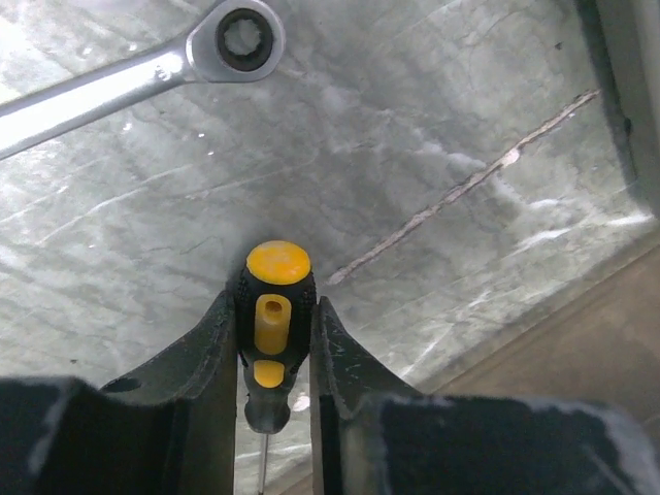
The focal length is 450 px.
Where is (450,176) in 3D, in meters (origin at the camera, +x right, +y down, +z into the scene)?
(0.038, -0.023, 0.146)

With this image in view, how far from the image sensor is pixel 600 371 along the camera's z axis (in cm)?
24.3

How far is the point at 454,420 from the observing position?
0.033m

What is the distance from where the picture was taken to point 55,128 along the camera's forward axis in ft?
0.341

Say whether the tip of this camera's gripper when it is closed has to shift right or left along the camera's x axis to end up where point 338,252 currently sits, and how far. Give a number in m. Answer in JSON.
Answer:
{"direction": "right", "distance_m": 0.019}

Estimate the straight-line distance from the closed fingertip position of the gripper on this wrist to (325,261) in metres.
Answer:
0.020

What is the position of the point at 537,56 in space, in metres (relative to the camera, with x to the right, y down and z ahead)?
(0.059, -0.054, 0.130)

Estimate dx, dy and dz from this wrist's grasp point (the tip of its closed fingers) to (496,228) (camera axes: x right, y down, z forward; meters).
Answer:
(0.076, -0.025, 0.016)

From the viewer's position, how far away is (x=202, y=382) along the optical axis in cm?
7.5

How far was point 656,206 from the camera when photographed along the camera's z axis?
16.1 cm

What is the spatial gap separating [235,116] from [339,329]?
0.062 meters

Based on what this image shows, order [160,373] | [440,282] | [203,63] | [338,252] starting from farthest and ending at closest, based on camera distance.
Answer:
[440,282] → [338,252] → [203,63] → [160,373]

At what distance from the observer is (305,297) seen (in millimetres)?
132

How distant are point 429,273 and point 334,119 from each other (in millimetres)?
72

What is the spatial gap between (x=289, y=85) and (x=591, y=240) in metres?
0.137

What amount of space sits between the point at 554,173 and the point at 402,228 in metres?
0.055

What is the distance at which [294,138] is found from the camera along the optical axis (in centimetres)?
12.4

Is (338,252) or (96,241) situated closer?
(96,241)

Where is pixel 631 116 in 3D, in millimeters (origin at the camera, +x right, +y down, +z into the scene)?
(90, -39, 139)

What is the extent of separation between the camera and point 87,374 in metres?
0.152

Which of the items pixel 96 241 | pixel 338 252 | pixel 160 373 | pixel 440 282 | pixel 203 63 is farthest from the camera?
pixel 440 282

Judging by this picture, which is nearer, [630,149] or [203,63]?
[203,63]

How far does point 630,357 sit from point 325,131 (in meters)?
0.217

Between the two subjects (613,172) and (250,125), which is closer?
(250,125)

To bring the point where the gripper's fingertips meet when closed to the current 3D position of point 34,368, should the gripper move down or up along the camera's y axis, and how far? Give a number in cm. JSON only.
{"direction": "down", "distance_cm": 2.3}

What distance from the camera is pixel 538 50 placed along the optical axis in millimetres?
129

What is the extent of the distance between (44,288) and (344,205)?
9.5 cm
